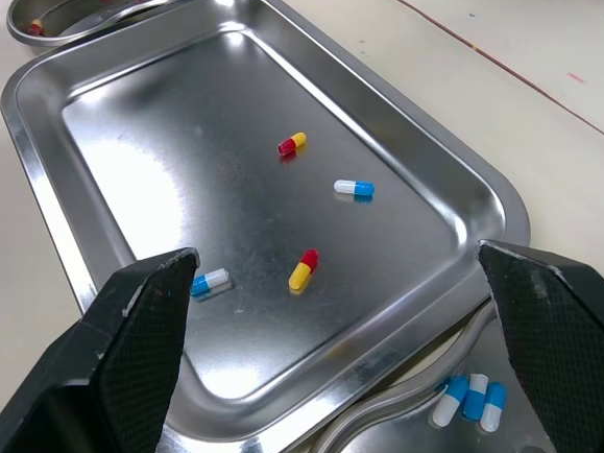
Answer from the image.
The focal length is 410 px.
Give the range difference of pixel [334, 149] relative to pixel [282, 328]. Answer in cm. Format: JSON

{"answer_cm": 6.2}

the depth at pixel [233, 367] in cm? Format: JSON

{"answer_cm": 18.5}

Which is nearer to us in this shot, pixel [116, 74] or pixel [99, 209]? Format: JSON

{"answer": "pixel [99, 209]"}

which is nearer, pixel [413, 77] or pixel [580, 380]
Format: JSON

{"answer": "pixel [580, 380]"}

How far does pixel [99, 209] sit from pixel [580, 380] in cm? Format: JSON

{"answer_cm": 23.9}

